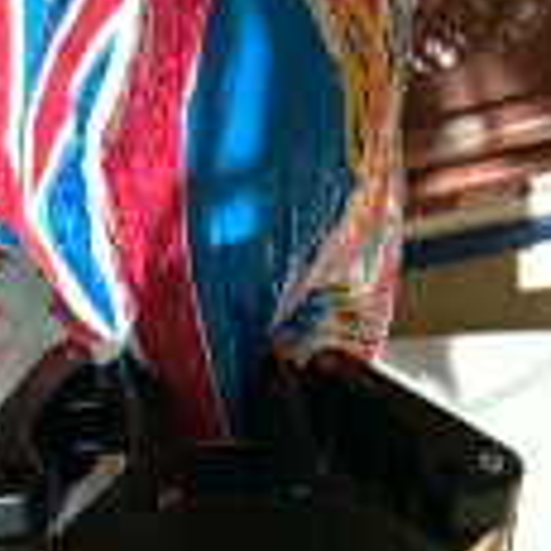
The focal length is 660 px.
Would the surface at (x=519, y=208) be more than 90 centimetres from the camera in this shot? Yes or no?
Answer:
No
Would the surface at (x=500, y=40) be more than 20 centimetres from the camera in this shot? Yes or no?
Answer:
Yes
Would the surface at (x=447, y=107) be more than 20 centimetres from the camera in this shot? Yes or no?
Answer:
Yes
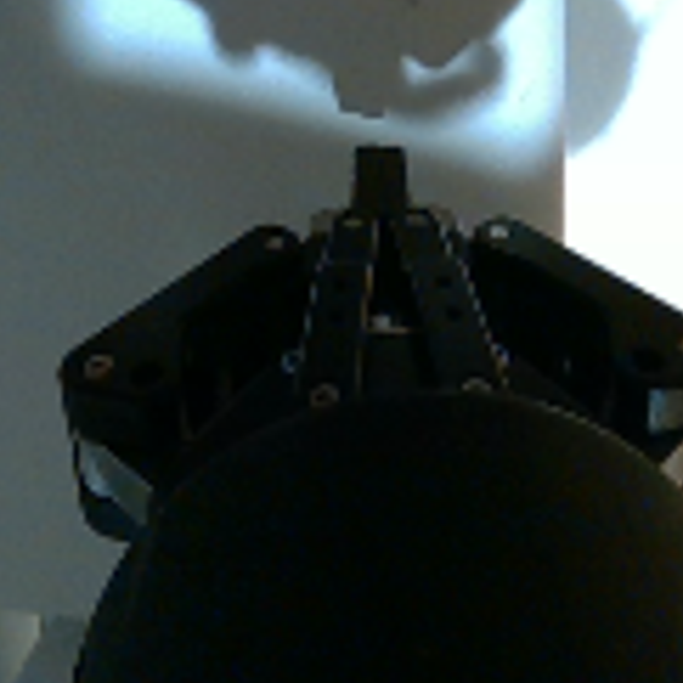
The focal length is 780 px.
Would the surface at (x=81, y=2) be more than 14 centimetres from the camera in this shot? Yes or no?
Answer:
Yes
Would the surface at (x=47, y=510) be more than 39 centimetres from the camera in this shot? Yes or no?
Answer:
No
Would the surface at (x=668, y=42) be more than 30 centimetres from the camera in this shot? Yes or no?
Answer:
Yes
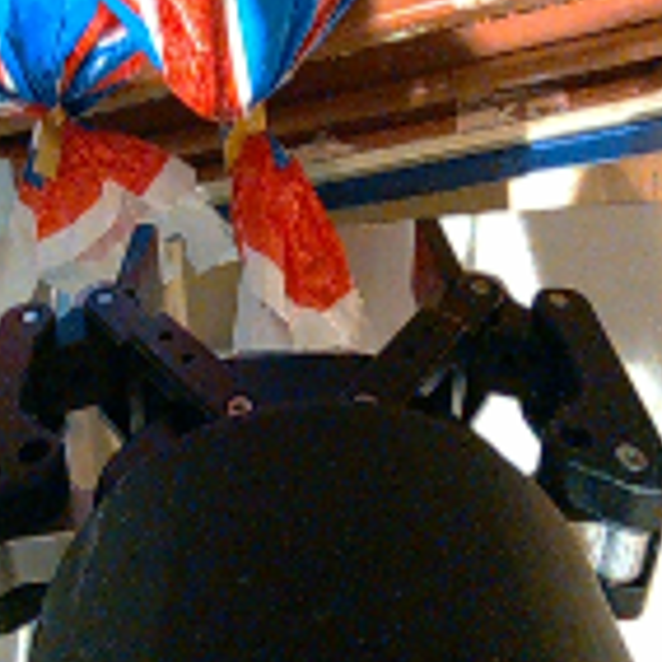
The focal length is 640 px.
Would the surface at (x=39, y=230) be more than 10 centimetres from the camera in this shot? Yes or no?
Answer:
Yes
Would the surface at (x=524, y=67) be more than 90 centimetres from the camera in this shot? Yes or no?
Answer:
No
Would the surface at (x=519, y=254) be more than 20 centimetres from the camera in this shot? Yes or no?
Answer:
Yes
